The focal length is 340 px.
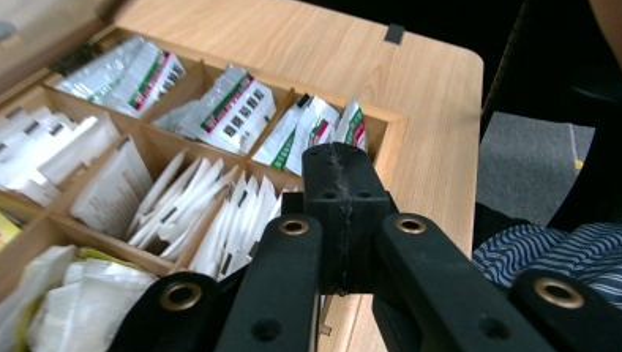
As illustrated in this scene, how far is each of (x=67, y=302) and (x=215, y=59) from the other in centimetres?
17.5

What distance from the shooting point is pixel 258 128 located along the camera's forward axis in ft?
0.73

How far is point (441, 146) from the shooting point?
1.069 feet

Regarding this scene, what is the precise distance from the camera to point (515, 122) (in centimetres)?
143.3

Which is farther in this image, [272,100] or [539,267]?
[539,267]

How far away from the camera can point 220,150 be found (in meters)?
0.19

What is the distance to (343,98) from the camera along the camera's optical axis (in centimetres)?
23.2

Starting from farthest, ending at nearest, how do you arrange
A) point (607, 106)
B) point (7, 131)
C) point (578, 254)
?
point (607, 106)
point (578, 254)
point (7, 131)

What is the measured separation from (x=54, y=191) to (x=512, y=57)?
354mm

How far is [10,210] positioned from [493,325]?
215 millimetres

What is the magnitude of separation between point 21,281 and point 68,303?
0.04 m

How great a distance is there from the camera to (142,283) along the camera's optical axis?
14.8cm

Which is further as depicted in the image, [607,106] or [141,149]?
[607,106]

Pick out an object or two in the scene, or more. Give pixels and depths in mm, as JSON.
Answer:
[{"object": "tea bag", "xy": [237, 106], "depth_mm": 219}]

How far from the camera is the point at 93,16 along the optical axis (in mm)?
233

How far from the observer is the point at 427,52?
42.9cm

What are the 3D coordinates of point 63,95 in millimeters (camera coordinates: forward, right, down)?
(207, -150, -49)

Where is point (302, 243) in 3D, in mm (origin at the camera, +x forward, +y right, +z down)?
(69, -2, 14)
